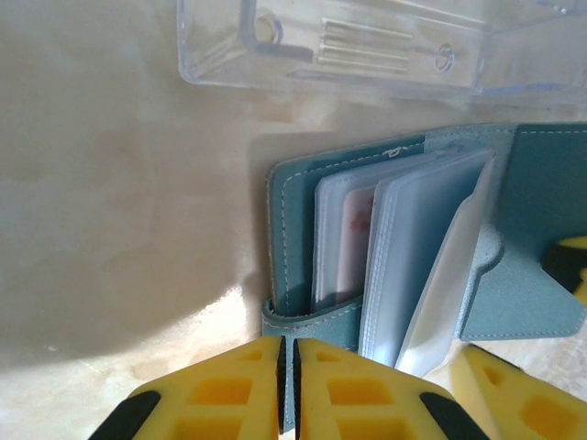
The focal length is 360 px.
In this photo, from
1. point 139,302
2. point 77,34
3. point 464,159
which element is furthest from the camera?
point 464,159

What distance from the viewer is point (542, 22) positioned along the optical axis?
131 mm

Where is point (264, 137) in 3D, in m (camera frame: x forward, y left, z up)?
(0.090, 0.006, 0.021)

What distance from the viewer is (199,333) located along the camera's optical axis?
4.01 inches

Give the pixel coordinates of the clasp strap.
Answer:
(316,321)

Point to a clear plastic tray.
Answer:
[367,55]

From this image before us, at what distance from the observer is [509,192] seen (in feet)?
0.451

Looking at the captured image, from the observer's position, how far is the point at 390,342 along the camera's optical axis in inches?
4.74

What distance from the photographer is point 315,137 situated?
9.8 centimetres

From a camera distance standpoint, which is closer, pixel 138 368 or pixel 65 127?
pixel 65 127

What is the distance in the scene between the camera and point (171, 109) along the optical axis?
77 mm

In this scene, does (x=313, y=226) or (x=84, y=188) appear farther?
(x=313, y=226)

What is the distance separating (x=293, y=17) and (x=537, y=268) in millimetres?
142

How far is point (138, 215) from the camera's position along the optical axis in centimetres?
8.1

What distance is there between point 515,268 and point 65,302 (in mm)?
163

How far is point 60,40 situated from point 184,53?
22 mm

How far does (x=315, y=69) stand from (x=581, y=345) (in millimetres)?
396

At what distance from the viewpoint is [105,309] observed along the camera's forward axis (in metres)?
0.085

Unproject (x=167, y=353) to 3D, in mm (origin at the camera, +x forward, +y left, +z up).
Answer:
(99, 33, -36)
